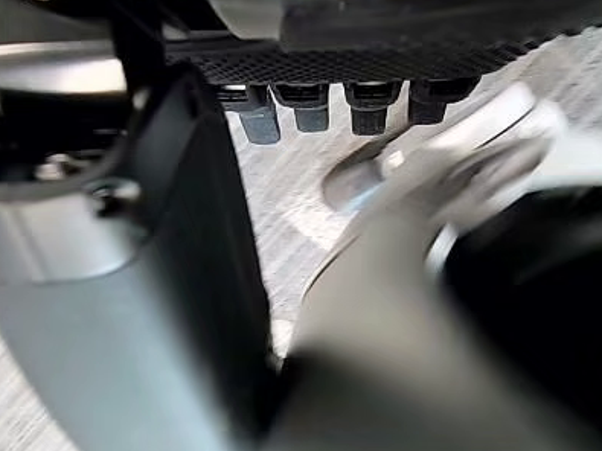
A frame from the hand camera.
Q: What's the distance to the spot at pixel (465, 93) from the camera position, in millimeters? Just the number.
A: 110
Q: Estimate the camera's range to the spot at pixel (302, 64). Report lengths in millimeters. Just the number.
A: 77
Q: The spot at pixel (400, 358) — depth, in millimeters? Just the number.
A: 74
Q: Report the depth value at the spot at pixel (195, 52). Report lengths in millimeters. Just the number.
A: 69
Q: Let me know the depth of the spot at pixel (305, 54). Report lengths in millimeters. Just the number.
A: 72
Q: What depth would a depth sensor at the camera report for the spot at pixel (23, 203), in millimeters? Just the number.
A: 43
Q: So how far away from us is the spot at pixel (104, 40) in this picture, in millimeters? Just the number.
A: 49
